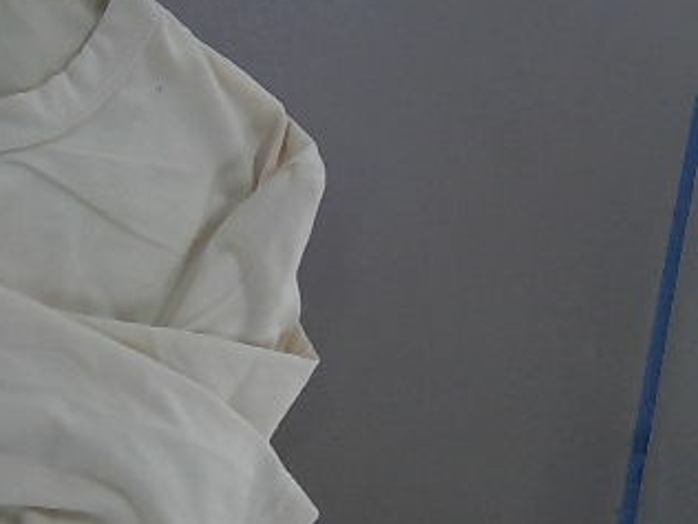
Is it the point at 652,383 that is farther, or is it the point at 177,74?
the point at 652,383

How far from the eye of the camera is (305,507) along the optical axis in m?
0.393

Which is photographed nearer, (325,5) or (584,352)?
(325,5)

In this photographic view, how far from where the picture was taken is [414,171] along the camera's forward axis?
44.1cm

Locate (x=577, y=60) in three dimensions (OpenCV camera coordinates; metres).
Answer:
(0.112, -0.098, 0.502)

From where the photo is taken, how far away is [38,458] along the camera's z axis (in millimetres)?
341

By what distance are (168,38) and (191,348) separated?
0.379 ft

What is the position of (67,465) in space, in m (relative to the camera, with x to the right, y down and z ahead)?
(-0.094, 0.068, 0.345)

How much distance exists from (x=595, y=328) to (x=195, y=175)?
213 millimetres

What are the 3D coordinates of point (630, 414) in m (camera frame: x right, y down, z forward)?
(0.135, 0.073, 0.495)

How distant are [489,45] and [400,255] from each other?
113mm

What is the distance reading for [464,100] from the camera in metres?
0.461

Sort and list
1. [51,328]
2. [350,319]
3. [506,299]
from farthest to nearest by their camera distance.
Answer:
[506,299]
[350,319]
[51,328]

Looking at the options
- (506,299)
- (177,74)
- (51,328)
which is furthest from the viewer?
(506,299)

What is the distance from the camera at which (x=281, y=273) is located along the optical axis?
38.4 centimetres

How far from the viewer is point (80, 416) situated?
348mm

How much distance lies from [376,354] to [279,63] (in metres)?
0.125

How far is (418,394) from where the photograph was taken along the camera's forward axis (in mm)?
430

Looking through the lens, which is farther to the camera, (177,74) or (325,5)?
(325,5)

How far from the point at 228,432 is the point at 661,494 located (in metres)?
0.236

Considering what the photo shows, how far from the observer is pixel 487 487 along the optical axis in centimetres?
44.3

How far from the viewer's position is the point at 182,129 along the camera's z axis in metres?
0.384

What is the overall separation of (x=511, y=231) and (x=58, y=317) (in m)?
0.211
